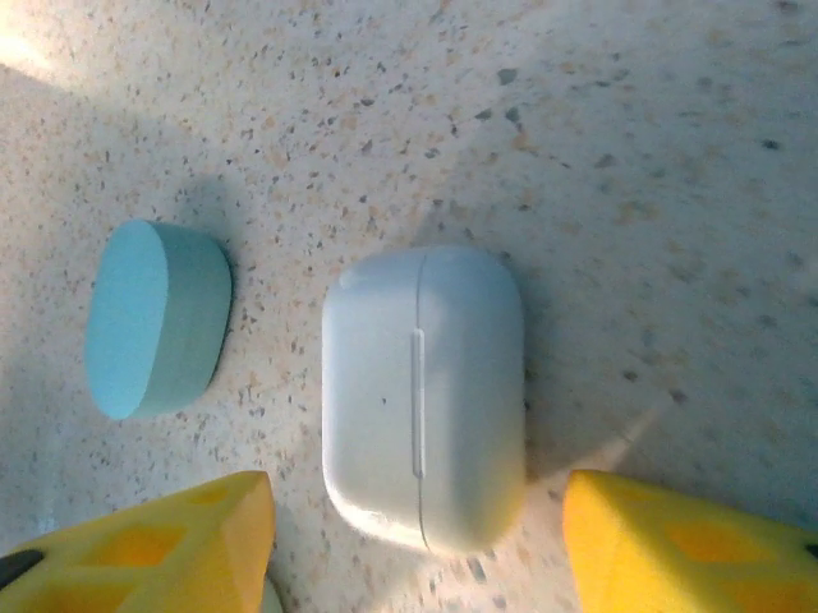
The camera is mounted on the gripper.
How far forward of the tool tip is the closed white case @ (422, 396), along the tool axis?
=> 0.2 inches.
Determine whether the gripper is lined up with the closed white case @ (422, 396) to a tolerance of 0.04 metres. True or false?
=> true
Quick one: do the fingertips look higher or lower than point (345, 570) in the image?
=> Higher.
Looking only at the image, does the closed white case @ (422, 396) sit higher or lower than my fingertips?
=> Higher.
